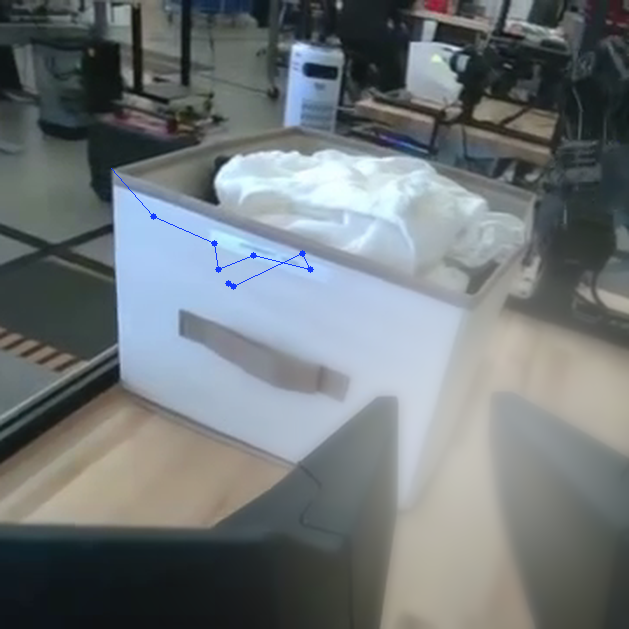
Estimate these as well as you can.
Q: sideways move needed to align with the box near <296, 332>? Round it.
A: Left 8 cm.
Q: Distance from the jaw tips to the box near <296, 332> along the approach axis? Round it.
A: 29 cm.
